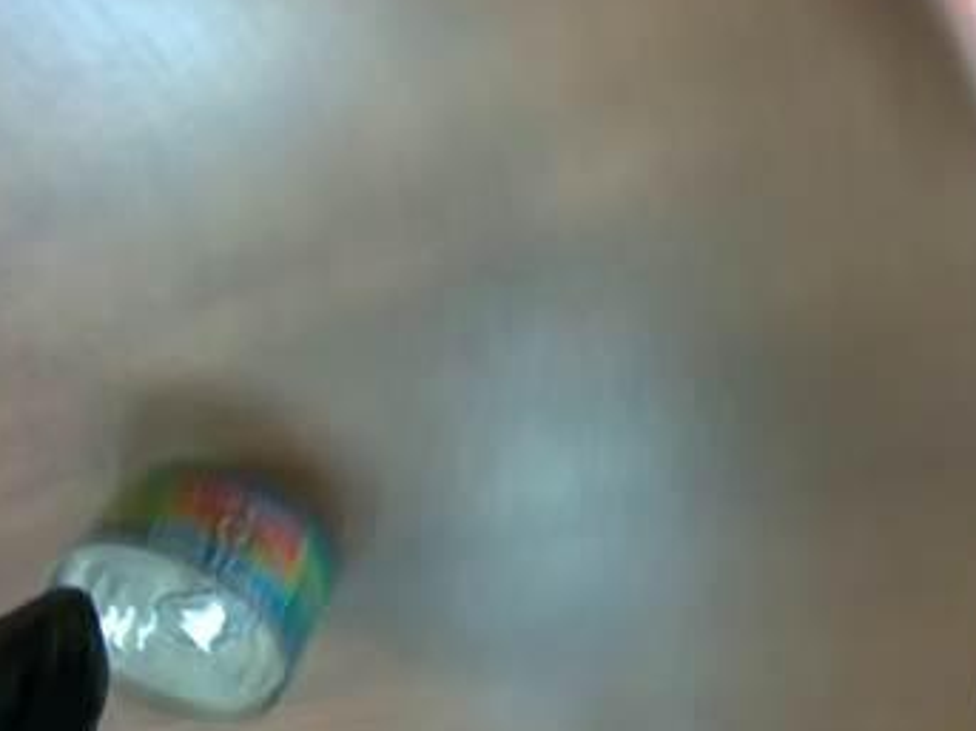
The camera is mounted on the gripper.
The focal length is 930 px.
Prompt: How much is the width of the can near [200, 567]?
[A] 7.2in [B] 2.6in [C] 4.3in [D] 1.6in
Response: B

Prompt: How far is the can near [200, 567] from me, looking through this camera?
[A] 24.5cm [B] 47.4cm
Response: A

